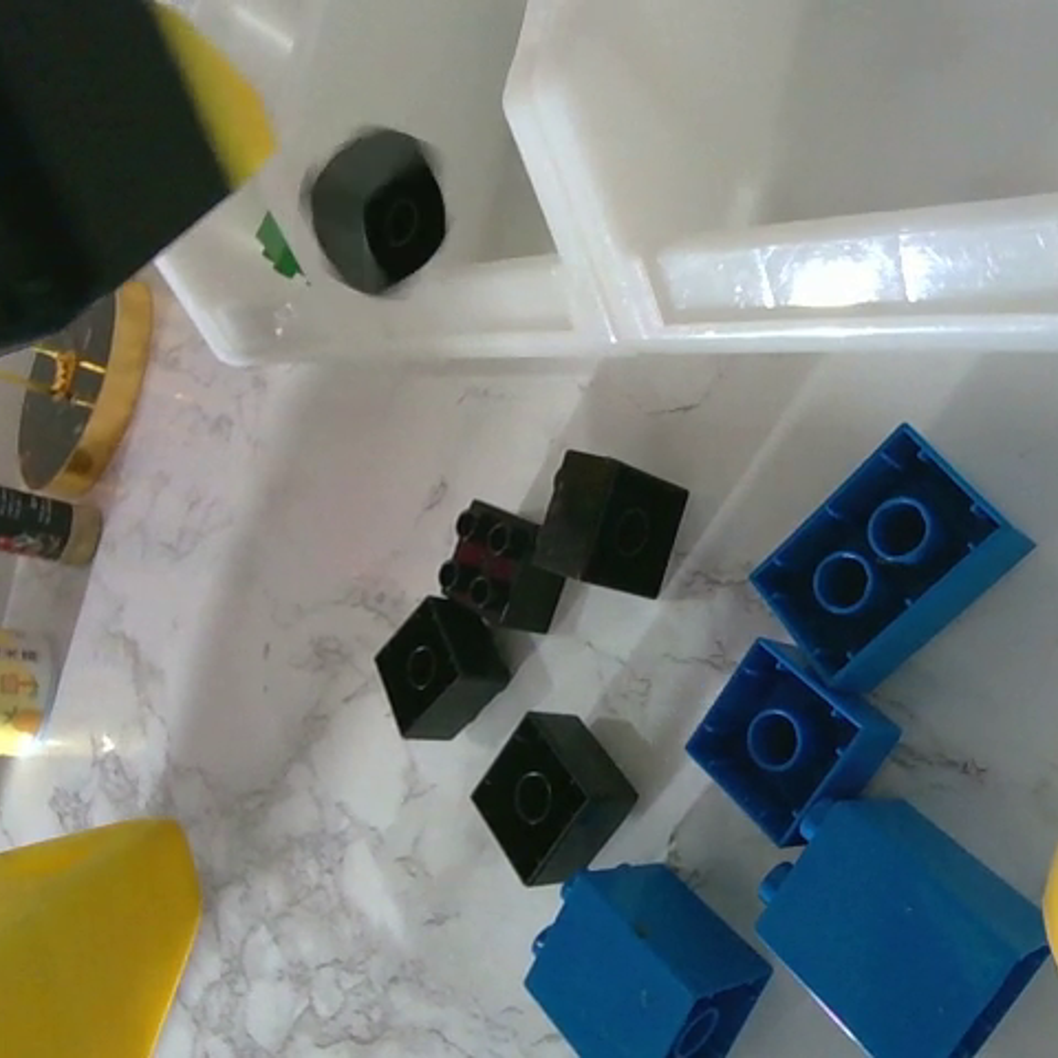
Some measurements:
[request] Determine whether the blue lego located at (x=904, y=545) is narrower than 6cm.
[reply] yes
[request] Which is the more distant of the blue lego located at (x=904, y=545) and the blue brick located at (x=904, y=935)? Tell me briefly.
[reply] The blue lego is more distant.
